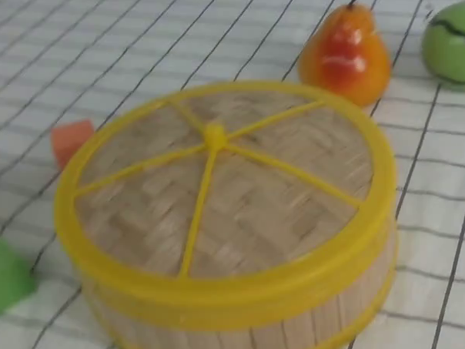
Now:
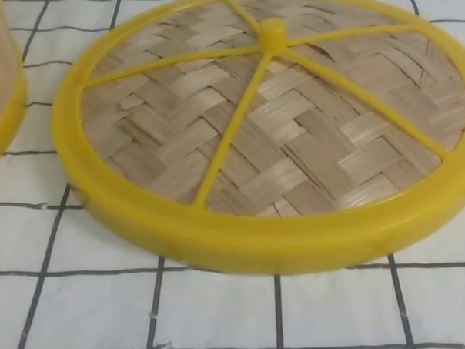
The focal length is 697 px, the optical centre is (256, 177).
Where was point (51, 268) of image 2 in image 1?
out of view
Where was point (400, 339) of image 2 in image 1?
out of view
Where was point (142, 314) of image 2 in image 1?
out of view
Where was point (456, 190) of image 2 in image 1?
out of view
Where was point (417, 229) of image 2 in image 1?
out of view
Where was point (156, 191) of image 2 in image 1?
out of view
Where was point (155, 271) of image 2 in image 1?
out of view
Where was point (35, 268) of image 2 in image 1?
out of view
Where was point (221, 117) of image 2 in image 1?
out of view
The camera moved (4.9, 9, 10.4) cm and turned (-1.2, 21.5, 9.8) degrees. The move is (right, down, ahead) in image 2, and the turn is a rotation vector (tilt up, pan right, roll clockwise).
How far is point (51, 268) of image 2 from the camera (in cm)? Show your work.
Same point in image 1: out of view, so can't triangulate
Depth by eye ~ 29.2 cm
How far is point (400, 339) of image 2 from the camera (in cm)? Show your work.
Same point in image 1: out of view, so can't triangulate
Depth by eye ~ 26.1 cm
